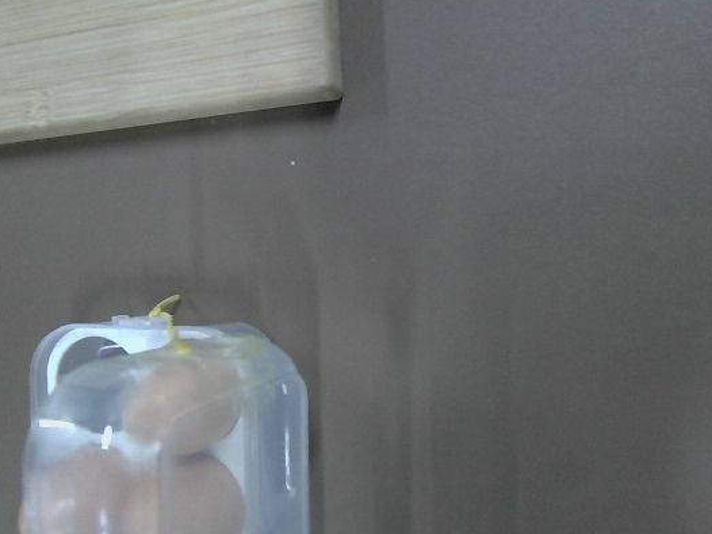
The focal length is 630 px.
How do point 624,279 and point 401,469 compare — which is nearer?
point 624,279

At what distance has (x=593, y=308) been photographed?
23.9 centimetres

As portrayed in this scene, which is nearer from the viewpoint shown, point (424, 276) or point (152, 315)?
point (424, 276)

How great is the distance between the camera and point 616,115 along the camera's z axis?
0.770 ft

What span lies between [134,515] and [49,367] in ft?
0.27

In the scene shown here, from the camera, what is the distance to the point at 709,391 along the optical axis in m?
0.23

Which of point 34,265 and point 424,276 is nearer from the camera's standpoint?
point 424,276

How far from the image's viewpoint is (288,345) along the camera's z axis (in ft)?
0.91

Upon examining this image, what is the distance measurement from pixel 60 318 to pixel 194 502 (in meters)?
0.13

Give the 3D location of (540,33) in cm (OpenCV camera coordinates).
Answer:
(7.2, -9.2, 24.2)

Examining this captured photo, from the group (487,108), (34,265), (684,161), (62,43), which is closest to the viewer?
(684,161)

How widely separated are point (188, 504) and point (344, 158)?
15.0 cm

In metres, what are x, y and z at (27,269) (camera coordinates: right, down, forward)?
(-0.165, 0.001, 0.318)

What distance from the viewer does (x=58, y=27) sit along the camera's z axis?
0.29 m

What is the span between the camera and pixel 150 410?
23.2 centimetres

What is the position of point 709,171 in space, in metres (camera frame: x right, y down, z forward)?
(0.130, -0.035, 0.226)

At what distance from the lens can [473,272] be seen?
0.828ft

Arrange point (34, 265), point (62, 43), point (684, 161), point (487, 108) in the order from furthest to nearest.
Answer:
point (34, 265) > point (62, 43) > point (487, 108) > point (684, 161)

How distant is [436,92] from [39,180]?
0.20m

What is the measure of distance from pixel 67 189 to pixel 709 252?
286 millimetres

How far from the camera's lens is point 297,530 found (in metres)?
0.28

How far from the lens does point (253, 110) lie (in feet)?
0.91

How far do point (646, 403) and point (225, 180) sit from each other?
0.20 meters
